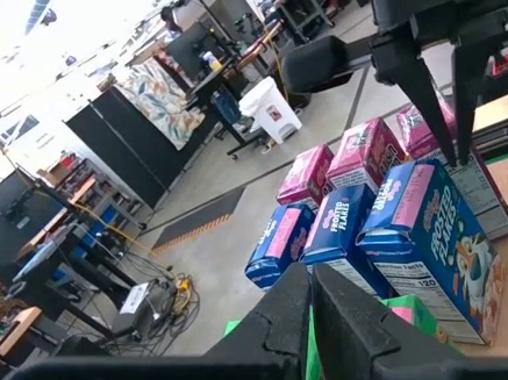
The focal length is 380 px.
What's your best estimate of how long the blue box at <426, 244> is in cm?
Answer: 13.0 centimeters
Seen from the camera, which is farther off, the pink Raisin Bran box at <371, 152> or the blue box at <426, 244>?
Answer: the pink Raisin Bran box
